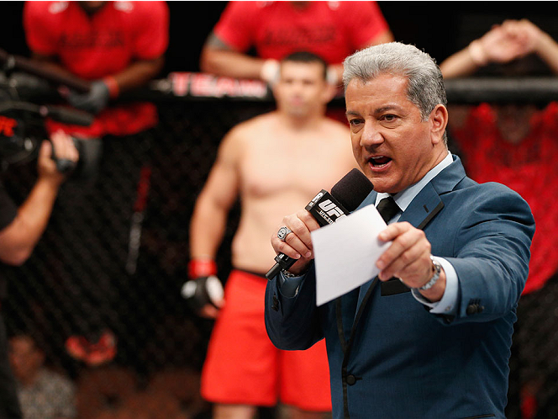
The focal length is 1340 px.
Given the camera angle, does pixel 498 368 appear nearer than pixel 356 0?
Yes

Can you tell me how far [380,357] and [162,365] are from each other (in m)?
3.98

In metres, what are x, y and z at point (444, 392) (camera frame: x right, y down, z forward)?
(0.27, 0.30, 2.17)

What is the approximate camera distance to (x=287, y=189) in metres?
4.89

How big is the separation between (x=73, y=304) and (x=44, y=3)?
1.21m

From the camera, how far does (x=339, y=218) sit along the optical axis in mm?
2080

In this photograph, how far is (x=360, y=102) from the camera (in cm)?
228

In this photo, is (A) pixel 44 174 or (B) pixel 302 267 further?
(A) pixel 44 174

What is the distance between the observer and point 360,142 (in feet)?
7.54

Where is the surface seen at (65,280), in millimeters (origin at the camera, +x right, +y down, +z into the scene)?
(-857, 286, 5407)

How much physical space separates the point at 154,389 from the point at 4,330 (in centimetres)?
170

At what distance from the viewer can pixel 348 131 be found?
5125 millimetres

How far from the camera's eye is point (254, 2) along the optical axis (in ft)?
18.4

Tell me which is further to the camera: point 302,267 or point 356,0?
point 356,0

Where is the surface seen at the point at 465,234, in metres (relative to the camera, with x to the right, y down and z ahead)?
(0.30, 0.04, 2.16)

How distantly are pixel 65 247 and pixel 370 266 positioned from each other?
3713 millimetres

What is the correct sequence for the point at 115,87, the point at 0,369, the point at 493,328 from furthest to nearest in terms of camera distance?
1. the point at 115,87
2. the point at 0,369
3. the point at 493,328

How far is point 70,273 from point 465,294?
3.68 metres

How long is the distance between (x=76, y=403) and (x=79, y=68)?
145 cm

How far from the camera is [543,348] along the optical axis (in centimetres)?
525

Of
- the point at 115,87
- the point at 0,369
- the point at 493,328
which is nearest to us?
the point at 493,328

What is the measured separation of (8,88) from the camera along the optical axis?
464 cm

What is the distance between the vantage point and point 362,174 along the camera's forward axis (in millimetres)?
2244
